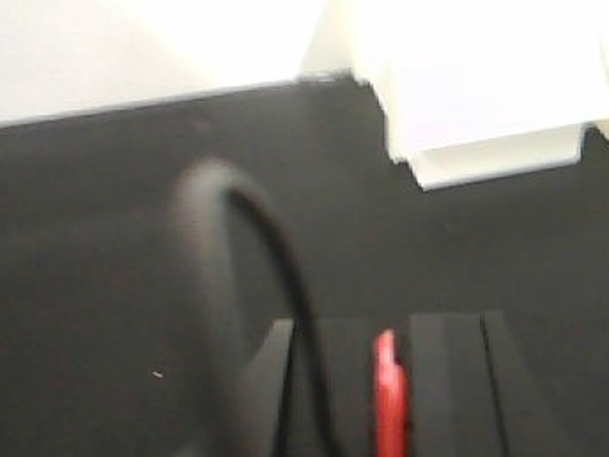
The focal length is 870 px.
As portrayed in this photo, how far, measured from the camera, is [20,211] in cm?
69.4

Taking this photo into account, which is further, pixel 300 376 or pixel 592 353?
pixel 592 353

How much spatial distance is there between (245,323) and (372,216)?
0.437 feet

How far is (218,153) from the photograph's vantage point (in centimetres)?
73.0

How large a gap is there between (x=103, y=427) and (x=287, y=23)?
413 mm

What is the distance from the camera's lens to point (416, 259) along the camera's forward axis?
0.598 m

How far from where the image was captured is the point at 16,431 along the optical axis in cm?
52.1

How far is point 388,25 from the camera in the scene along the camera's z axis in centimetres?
63.3

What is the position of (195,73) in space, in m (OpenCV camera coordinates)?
(-0.099, -0.141, 0.800)

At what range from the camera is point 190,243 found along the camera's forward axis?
57.2cm

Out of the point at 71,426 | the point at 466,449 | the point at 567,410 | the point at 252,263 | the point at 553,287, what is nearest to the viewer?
the point at 466,449

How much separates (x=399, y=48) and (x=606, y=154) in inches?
7.56

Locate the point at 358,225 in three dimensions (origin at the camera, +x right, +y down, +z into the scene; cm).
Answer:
(3.9, -0.2, 63.4)

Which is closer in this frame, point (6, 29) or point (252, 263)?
point (252, 263)

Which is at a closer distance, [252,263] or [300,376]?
[300,376]

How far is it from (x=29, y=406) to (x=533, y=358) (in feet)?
0.967

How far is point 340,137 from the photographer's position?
731 mm

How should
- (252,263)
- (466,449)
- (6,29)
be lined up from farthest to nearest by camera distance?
(6,29) → (252,263) → (466,449)

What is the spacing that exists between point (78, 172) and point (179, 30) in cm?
15.3

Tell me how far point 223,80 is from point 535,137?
30.8 cm

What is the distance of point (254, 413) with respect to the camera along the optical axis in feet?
0.331

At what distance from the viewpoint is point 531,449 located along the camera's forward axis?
9.1 cm

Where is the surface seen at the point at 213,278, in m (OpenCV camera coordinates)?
(-0.060, 0.033, 0.593)
